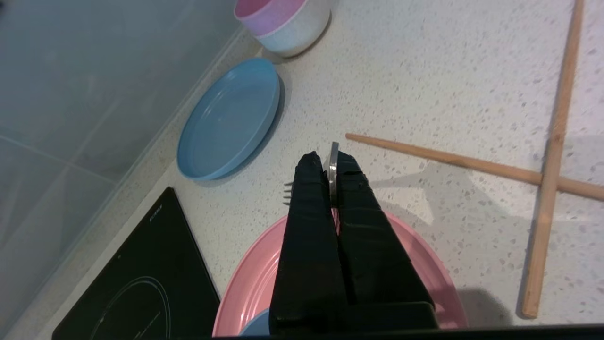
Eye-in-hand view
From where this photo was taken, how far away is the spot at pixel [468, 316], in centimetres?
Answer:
Maybe 18.8 centimetres.
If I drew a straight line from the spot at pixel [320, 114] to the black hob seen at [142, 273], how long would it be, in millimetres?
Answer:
340 millimetres or so.
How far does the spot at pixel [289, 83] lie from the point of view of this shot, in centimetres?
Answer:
That's 44.1 centimetres.
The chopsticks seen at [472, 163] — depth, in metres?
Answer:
Depth: 0.226 metres.
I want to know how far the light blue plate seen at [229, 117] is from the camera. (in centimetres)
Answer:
Approximately 49.9 centimetres.
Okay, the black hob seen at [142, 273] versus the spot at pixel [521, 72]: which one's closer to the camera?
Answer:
Going with the spot at pixel [521, 72].
